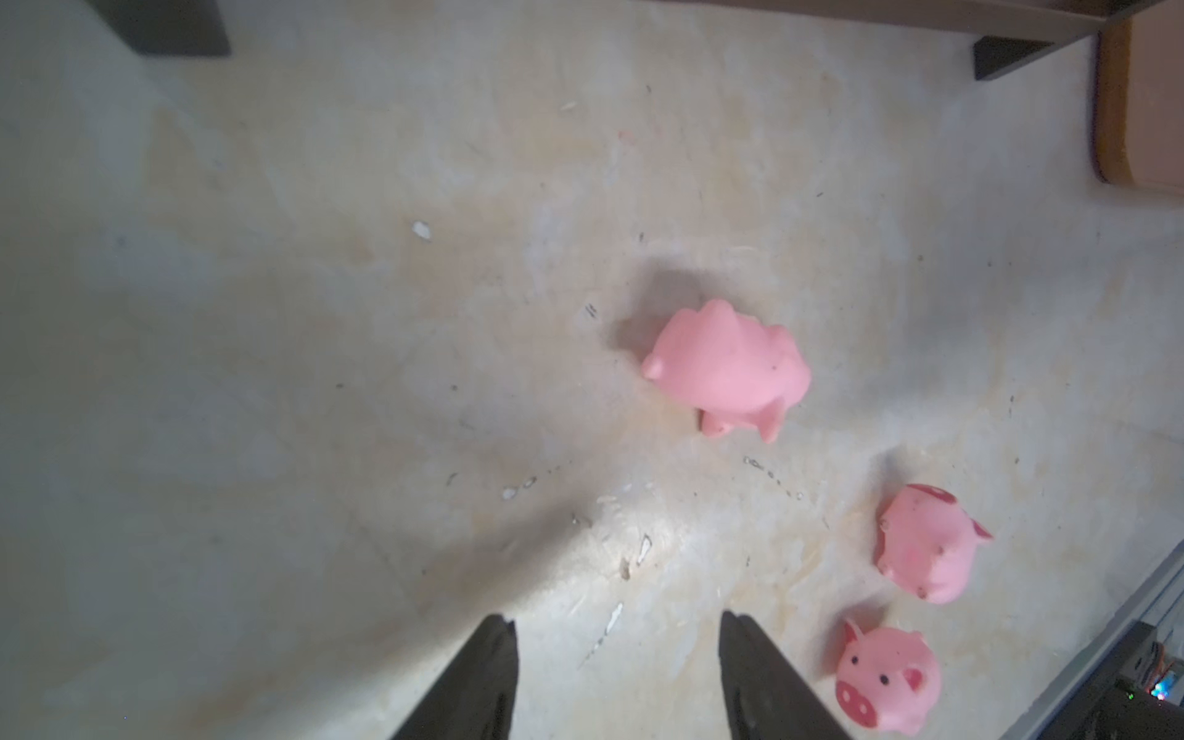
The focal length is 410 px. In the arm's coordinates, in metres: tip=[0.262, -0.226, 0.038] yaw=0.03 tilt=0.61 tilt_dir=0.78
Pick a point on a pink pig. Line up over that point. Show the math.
Pink pig: pixel (729, 365)
Spot straight below the gripper: (562, 571)
Error right in the picture ≈ 0.035 m
Error up in the picture ≈ 0.054 m
Picture right, in the arm's axes = (cos(yaw), sin(yaw)) = (cos(0.03), sin(0.03)) = (1.000, 0.030)
Picture up, in the arm's axes = (-sin(yaw), cos(yaw)) = (-0.030, 1.000)
Move = error right × picture right + error up × picture up = 0.035 × (1.000, 0.030) + 0.054 × (-0.030, 1.000) = (0.033, 0.055) m
New position = tip + move = (0.262, -0.226) + (0.033, 0.055) = (0.295, -0.171) m
Length of the move = √(0.033² + 0.055²) = 0.064 m
Lined up before the move (within 0.02 m)? 0.064 ≥ 0.02, so no
